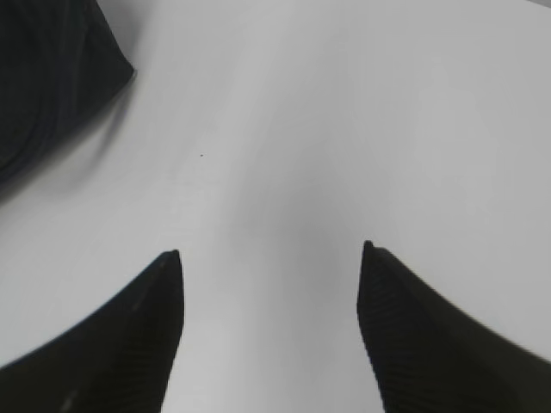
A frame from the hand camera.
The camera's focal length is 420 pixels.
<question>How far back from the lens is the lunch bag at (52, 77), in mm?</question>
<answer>around 310mm</answer>
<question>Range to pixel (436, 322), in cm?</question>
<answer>around 8.1cm</answer>
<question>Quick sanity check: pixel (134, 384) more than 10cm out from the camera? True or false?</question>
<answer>false</answer>
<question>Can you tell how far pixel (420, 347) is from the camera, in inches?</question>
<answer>around 3.2in</answer>
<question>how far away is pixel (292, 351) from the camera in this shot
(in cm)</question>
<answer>around 35.1cm</answer>
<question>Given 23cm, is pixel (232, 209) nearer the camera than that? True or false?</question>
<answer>false</answer>
